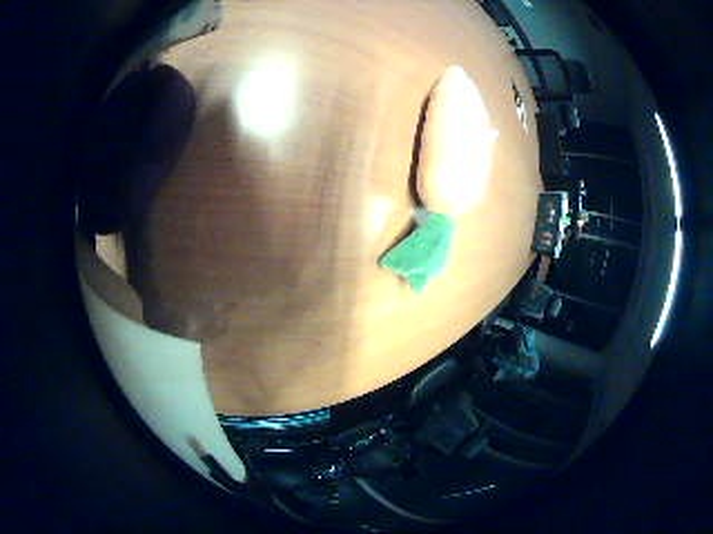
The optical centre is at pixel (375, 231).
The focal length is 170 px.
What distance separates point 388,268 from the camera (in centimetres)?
13.1

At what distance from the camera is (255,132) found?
0.075 m

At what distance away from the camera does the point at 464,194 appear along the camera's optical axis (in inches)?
4.45

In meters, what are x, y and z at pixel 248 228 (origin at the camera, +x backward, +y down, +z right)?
(-0.083, 0.000, -0.076)

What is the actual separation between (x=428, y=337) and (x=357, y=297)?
0.544 ft

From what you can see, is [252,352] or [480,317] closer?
[252,352]

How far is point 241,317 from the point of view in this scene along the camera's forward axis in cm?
8.5

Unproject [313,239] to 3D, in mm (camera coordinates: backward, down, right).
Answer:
(-107, 8, -42)

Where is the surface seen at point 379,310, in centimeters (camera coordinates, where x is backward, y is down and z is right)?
(-15.0, 8.1, 0.3)

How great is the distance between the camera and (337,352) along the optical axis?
0.132 metres

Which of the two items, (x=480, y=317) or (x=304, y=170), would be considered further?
(x=480, y=317)

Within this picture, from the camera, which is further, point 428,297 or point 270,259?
point 428,297

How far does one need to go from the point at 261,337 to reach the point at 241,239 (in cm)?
7.7

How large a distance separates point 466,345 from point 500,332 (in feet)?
1.493

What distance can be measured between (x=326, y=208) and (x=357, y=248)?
0.129 feet

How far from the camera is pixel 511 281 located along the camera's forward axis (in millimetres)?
504

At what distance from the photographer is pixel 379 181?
12.7 centimetres

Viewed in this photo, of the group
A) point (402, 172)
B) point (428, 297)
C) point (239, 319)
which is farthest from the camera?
point (428, 297)

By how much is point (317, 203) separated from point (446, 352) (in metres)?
2.266

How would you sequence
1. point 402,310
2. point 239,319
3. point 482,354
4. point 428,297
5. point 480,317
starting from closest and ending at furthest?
point 239,319
point 402,310
point 428,297
point 480,317
point 482,354

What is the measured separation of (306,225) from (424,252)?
0.090 meters

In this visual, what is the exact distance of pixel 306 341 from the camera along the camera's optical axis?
0.114 m

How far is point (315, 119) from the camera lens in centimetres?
9.2
